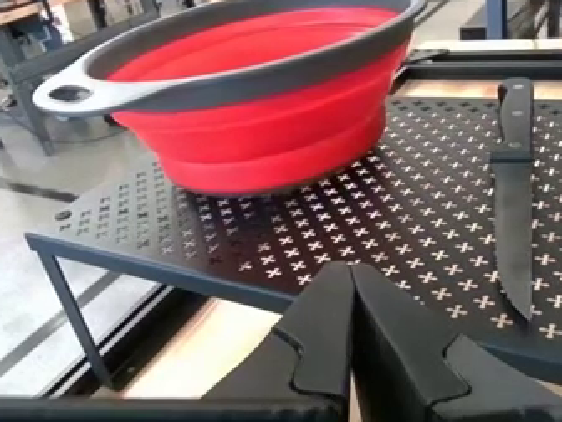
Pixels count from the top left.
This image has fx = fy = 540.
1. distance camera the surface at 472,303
roughly 197 mm
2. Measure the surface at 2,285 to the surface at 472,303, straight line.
roughly 2360 mm
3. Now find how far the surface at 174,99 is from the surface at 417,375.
roughly 192 mm
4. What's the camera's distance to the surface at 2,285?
roughly 2218 mm
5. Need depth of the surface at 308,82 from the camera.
roughly 235 mm
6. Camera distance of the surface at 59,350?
roughly 1793 mm
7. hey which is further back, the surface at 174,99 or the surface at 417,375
the surface at 174,99
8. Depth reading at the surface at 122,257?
roughly 277 mm
